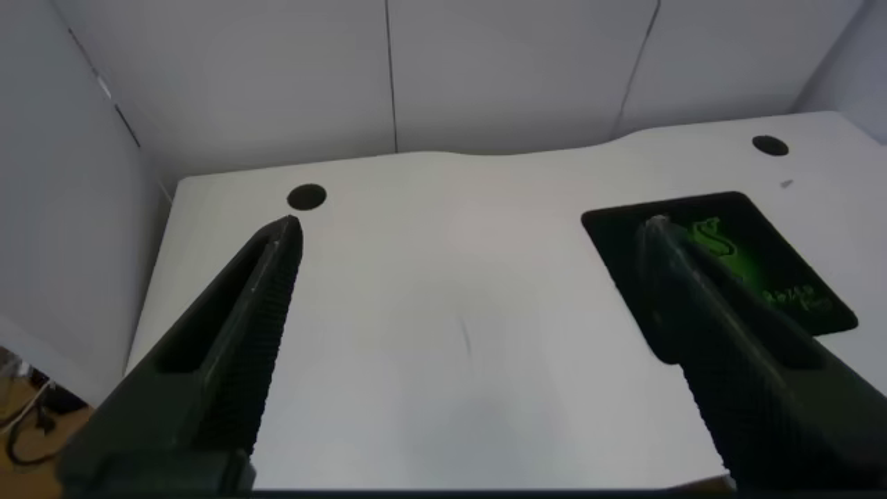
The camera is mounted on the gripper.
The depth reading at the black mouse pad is 65 centimetres.
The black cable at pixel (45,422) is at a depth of 118 centimetres.
